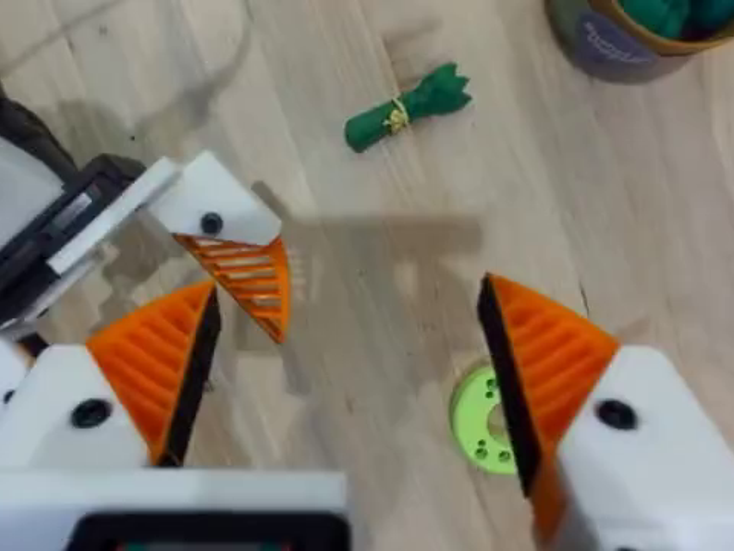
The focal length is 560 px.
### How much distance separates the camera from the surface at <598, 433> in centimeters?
12.3 cm.

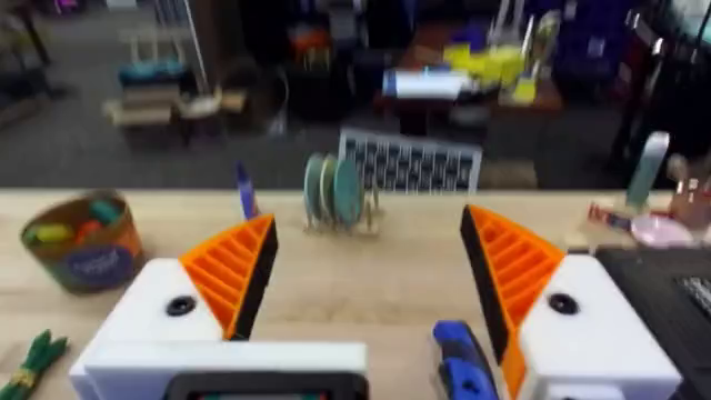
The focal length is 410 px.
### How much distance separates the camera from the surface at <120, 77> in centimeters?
330.8 cm.

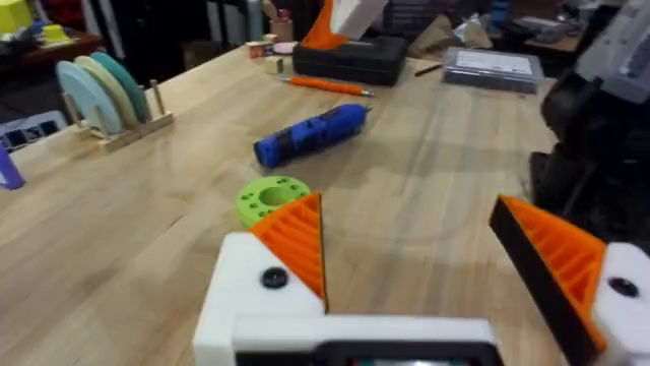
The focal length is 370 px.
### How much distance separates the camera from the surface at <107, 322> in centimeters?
32.1 cm.

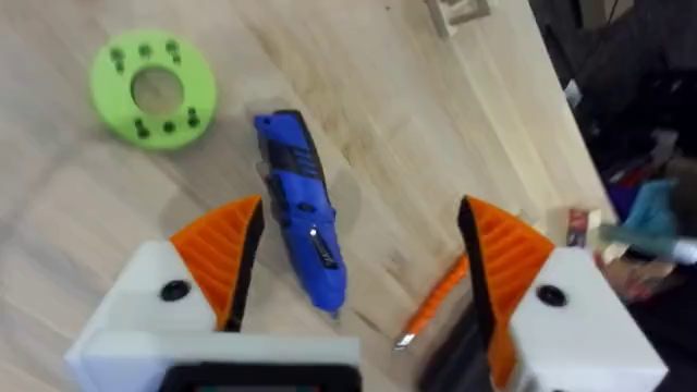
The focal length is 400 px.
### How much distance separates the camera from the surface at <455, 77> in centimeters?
47.1 cm.

